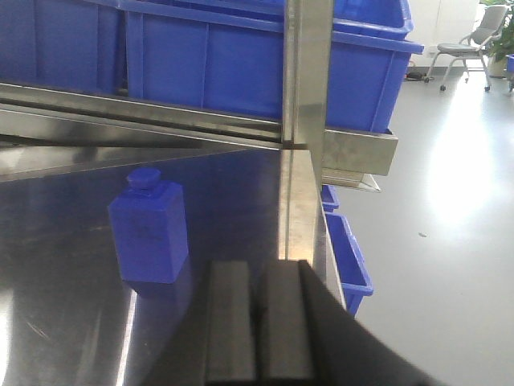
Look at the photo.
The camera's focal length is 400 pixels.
**The blue block located at 147,213 — how long is it? [inches]**
4 inches

